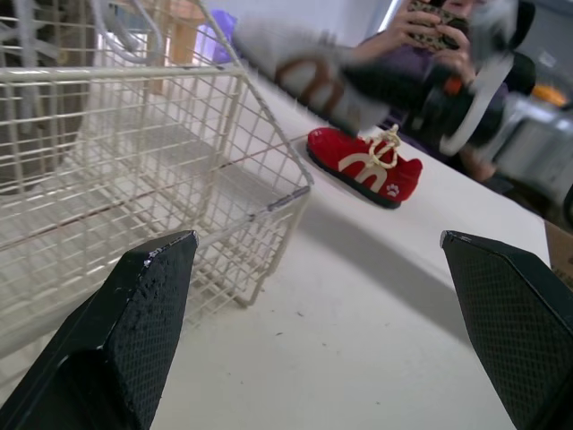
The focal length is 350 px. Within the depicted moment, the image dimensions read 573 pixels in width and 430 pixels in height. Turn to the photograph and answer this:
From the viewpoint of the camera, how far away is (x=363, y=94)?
274mm

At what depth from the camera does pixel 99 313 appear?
0.199 feet

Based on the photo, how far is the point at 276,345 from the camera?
8.50 inches

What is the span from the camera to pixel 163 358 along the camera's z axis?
0.251ft

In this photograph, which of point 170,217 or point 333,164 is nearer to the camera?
point 170,217

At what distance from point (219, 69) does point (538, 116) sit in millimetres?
238

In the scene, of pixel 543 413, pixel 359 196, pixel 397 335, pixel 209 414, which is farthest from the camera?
pixel 359 196

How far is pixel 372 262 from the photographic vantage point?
320mm

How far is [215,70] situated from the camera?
0.164 metres

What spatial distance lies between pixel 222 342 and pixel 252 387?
3.1 cm

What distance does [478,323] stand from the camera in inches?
3.27

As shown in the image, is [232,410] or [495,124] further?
[495,124]

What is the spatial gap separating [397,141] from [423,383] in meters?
0.275

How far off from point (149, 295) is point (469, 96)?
266mm

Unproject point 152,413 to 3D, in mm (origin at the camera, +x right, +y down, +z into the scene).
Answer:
(-27, 39, 71)

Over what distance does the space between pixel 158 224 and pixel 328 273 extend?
0.445 feet

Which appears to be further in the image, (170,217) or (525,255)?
(170,217)

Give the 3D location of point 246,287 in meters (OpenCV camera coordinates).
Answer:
(-0.028, 0.046, 0.238)

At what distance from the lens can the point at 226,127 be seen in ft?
0.634

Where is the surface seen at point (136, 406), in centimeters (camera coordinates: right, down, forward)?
(-2.8, 3.4, 6.4)

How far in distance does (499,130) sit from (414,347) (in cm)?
17.3

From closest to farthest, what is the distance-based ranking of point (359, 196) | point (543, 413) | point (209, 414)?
point (543, 413) → point (209, 414) → point (359, 196)

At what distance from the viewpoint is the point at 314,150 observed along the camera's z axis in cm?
44.1
